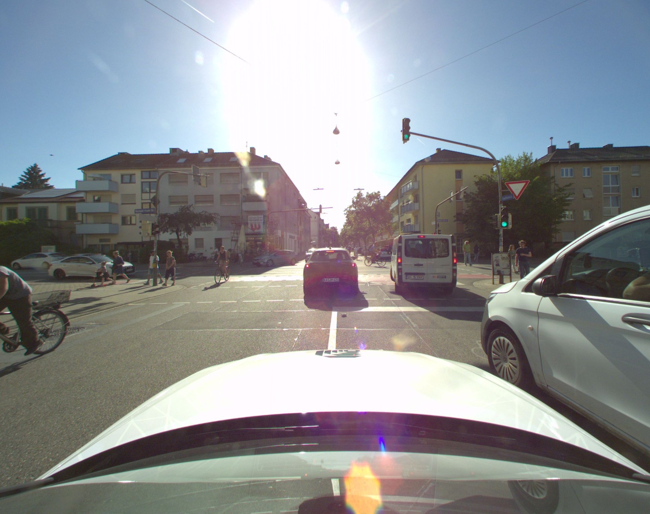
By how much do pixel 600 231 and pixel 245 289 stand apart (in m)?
10.3

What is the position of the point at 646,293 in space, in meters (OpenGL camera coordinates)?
(1.99, -0.22, -1.63)

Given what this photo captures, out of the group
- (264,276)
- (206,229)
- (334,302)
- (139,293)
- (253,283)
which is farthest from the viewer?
(206,229)

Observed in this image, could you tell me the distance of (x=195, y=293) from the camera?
10146 mm

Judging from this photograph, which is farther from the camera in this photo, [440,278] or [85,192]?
[85,192]

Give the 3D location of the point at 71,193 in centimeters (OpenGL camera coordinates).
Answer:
(-3709, 927, -4101)

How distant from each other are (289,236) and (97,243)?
1000 inches

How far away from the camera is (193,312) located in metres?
6.90

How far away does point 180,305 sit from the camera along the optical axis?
8003mm

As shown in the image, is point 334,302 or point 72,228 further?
point 72,228

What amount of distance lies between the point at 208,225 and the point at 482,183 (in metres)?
33.4

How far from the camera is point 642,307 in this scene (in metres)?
1.61

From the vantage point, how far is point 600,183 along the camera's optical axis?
3327cm

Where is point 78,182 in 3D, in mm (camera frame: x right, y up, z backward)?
(-31208, 9434, -35468)

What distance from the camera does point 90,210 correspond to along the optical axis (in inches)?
1399

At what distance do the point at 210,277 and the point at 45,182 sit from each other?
308 ft

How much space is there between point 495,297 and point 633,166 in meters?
49.4

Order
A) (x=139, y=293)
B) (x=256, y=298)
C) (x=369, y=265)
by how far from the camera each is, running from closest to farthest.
1. (x=256, y=298)
2. (x=139, y=293)
3. (x=369, y=265)

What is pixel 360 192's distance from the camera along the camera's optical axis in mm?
44638

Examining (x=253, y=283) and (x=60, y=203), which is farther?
(x=60, y=203)

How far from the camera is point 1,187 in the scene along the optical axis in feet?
129

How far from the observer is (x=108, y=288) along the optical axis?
40.1 feet

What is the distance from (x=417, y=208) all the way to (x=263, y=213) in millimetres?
20107
